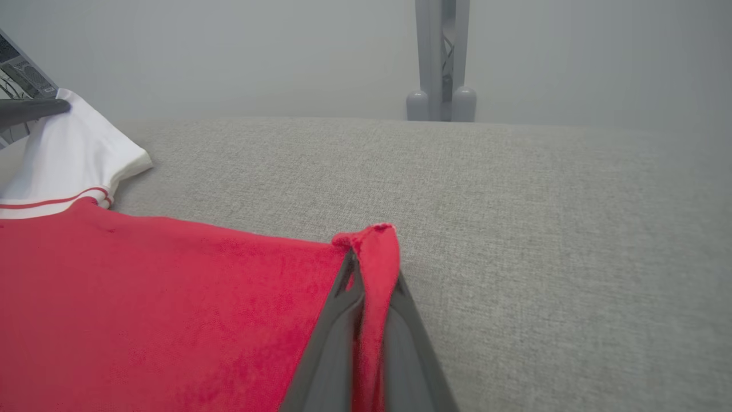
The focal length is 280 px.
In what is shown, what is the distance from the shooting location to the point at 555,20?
355 millimetres

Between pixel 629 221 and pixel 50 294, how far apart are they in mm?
307

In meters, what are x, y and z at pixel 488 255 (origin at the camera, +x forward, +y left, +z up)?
(0.138, -0.061, -0.014)

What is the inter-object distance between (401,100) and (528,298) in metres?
0.47

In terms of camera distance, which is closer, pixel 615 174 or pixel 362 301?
pixel 362 301

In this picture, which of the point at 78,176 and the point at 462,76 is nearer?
the point at 78,176

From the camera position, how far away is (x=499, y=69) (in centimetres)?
42.3

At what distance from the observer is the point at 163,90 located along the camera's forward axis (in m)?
0.65

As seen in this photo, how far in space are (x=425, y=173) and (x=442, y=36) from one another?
1.126ft

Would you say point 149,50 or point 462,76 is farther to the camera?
point 149,50

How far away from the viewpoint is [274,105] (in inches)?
23.87

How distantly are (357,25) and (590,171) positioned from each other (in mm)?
423

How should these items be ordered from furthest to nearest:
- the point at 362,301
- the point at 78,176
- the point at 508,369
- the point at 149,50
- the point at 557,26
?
the point at 149,50 > the point at 557,26 > the point at 78,176 > the point at 508,369 > the point at 362,301

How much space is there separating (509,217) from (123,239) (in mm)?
227

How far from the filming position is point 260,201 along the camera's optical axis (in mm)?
198

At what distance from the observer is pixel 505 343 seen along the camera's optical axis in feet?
0.36

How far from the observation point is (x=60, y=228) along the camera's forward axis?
0.607ft

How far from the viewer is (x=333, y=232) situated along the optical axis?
16.6 centimetres

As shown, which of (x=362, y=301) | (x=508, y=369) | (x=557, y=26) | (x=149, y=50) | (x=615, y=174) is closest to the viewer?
(x=362, y=301)

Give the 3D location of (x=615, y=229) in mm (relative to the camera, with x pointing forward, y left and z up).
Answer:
(135, -124, -2)

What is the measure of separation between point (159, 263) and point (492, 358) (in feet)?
0.57

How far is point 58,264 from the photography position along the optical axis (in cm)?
16.3

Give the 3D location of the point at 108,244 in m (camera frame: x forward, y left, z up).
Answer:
(0.170, 0.156, -0.011)
